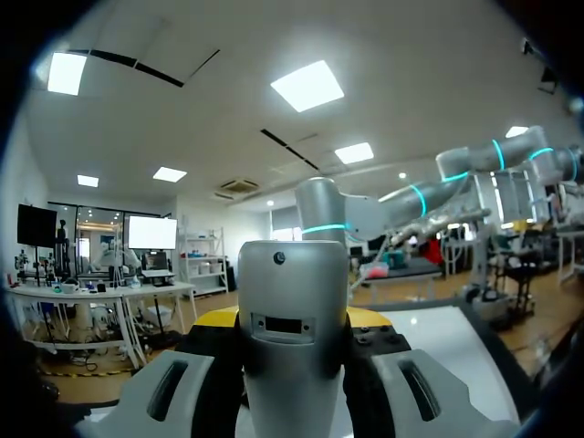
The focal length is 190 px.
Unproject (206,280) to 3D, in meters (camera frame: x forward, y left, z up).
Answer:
(4.496, 2.329, -1.424)

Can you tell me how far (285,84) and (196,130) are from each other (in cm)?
134.9

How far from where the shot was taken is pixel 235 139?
2.49 metres

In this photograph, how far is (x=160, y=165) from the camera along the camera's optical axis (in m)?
2.69

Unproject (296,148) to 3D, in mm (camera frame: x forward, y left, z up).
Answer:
(2975, 7, 1261)

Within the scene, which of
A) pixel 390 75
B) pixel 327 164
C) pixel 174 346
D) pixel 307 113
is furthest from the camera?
pixel 327 164

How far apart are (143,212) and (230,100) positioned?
4.43 m

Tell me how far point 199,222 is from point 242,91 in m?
3.90

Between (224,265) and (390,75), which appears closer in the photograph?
(390,75)

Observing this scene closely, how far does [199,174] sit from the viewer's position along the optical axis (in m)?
3.41

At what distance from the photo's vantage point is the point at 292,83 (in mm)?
1515

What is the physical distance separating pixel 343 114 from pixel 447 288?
3297mm

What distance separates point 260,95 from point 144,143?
1.85 metres

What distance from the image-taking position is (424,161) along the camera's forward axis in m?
3.24

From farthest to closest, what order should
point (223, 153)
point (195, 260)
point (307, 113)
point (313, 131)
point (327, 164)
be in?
point (195, 260)
point (327, 164)
point (223, 153)
point (313, 131)
point (307, 113)

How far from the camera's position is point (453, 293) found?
7.177 feet

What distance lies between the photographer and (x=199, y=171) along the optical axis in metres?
3.25

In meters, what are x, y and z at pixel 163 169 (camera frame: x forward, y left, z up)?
(2.804, 2.411, 1.027)

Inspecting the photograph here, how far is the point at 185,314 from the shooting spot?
2.74 metres

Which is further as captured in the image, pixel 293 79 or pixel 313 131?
pixel 313 131

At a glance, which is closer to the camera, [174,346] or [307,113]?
[174,346]

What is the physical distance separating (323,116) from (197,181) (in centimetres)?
292.9

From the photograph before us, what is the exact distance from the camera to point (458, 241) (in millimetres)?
3541
